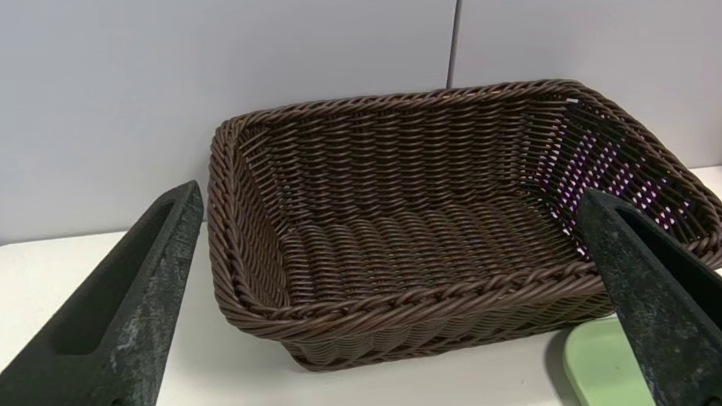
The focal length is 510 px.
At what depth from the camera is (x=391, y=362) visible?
33.5 centimetres

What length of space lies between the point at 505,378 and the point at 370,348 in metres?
0.09

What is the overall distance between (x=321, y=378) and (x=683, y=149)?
401 millimetres

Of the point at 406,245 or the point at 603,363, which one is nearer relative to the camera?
the point at 603,363

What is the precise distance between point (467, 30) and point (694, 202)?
0.19 meters

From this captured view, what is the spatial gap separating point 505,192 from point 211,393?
288 mm

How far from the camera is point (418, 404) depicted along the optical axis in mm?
313

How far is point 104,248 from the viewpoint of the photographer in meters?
0.42

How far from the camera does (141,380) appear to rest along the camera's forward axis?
0.08m

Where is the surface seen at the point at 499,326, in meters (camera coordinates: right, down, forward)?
(0.089, 0.079, 0.327)

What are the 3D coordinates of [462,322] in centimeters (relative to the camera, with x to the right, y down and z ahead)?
(6.0, 7.1, 30.3)

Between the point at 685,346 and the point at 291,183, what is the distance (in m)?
0.34

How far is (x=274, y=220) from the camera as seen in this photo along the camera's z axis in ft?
1.32

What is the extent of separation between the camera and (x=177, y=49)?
345mm

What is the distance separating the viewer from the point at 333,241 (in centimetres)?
40.8

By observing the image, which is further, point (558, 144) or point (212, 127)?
point (558, 144)

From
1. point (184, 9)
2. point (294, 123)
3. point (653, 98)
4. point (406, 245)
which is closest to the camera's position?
point (184, 9)

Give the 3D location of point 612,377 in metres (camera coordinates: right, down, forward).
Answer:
(0.159, 0.110, 0.322)

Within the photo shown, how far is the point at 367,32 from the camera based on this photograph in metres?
0.36

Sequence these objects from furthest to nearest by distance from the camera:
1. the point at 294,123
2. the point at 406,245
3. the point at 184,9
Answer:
the point at 406,245
the point at 294,123
the point at 184,9

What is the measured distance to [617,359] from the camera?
33.0 cm

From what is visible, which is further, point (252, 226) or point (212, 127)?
point (212, 127)

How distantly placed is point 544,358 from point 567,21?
9.61 inches
